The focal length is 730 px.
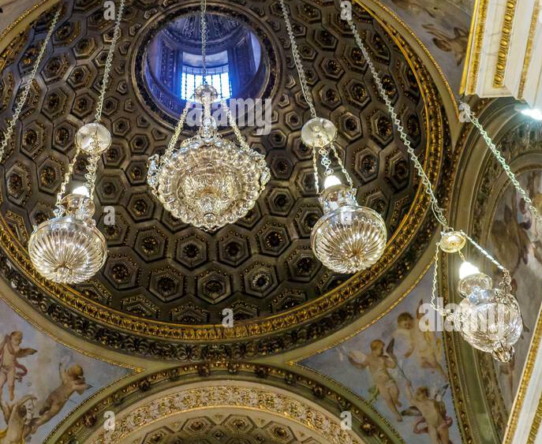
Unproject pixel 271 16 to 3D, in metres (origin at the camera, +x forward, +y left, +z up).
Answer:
(11.75, 0.00, 3.40)

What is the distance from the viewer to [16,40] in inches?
368

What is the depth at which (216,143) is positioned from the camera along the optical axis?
591cm

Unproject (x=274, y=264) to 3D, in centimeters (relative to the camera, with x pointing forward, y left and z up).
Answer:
(1319, -6, -75)

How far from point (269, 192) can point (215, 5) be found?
3488 millimetres

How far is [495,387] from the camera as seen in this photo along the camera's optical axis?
9724 mm

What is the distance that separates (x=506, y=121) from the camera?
338 inches

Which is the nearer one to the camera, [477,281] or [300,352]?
[477,281]

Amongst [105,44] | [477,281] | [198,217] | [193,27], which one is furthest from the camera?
[193,27]

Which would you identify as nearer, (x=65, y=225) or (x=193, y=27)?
(x=65, y=225)

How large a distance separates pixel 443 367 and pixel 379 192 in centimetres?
291

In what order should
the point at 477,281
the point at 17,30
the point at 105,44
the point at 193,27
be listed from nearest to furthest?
1. the point at 477,281
2. the point at 17,30
3. the point at 105,44
4. the point at 193,27

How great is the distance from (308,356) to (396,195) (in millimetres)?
2980

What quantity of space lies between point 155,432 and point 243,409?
1481mm

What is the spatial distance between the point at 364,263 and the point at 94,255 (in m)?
1.78

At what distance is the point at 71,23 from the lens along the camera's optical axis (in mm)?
10531

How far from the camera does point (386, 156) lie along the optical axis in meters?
12.1

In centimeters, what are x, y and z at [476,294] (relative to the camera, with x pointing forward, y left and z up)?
(442, -120, -42)

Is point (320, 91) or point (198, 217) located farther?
point (320, 91)

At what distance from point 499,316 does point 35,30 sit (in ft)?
26.3

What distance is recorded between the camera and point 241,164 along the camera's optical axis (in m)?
5.87

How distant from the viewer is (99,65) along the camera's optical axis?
1176 cm

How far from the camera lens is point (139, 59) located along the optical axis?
40.1 ft
